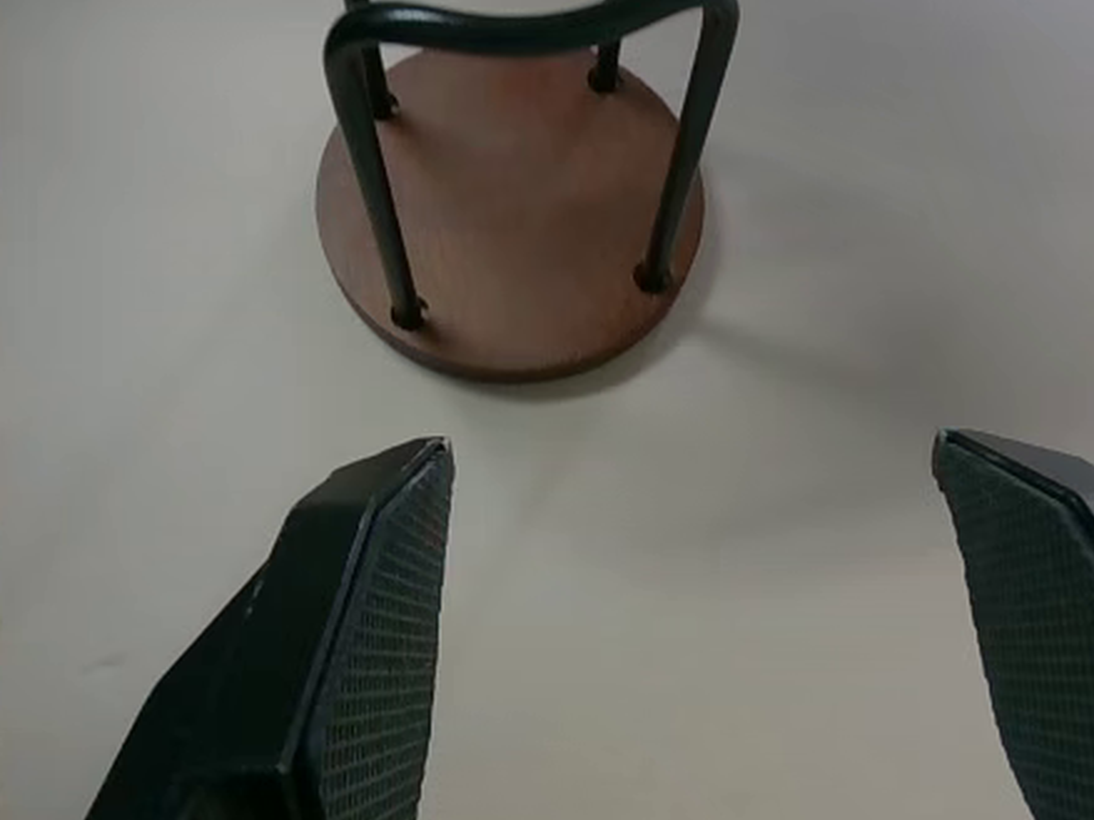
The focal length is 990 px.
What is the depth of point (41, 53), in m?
0.28
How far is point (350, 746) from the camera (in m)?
0.07
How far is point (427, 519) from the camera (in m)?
0.09
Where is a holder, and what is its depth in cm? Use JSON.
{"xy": [537, 170], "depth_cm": 27.3}
